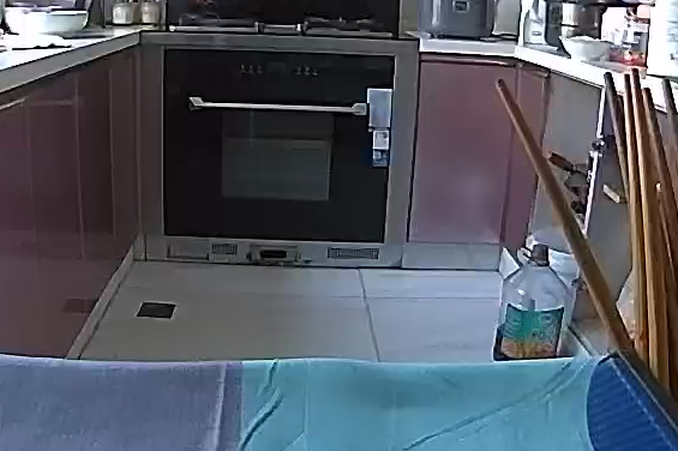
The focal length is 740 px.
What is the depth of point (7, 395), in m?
0.362
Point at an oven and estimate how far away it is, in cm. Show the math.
Location: (280, 150)
Opposite edges: (149, 144), (411, 152)
Apparent size = sqrt((411 - 149)**2 + (152 - 144)**2) = 262 px
True size ~ 86.3 cm
Depth = focal length * true size / apparent size = 740 * 86.3 / 262 = 243.7 cm
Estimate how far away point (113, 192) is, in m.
2.127
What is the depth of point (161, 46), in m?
2.342
